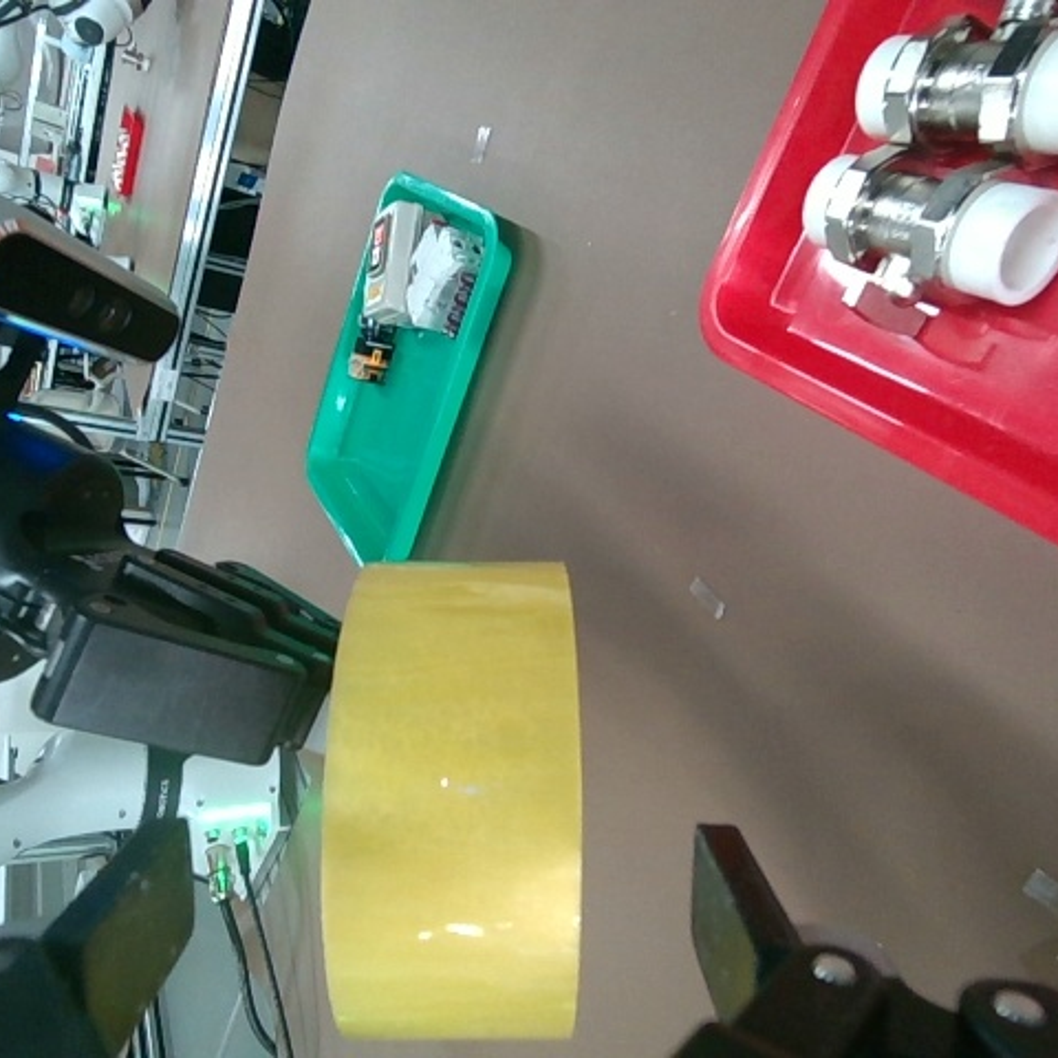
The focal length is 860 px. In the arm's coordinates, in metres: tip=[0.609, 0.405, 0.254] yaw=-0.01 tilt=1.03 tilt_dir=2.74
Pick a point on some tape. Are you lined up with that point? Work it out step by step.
Tape: pixel (455, 794)
Spot straight below the gripper: (452, 842)
Error right in the picture ≈ 0.002 m
Error up in the picture ≈ 0.009 m
Picture right, in the arm's axes = (cos(yaw), sin(yaw)) = (cos(-0.01), sin(-0.01)) = (1.000, -0.010)
Picture up, in the arm's axes = (-sin(yaw), cos(yaw)) = (0.010, 1.000)
Move = error right × picture right + error up × picture up = 0.002 × (1.000, -0.010) + 0.009 × (0.010, 1.000) = (0.002, 0.009) m
Goal = tip + move = (0.609, 0.405) + (0.002, 0.009) = (0.611, 0.414) m
Distance to move = √(0.002² + 0.009²) = 0.009 m
Lined up (within 0.02 m)? 0.009 < 0.02, so yes
